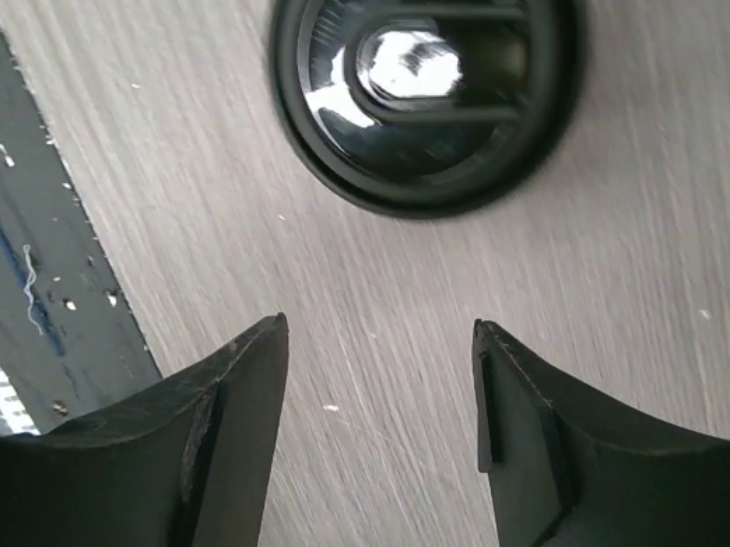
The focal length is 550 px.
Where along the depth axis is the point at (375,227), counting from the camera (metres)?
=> 0.264
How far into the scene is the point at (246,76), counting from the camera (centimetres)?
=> 25.1
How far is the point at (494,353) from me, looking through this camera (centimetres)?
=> 11.5
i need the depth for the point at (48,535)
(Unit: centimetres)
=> 5.2
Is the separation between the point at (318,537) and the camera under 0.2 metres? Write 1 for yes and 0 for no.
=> 0
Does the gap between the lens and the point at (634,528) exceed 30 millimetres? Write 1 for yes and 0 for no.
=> 1
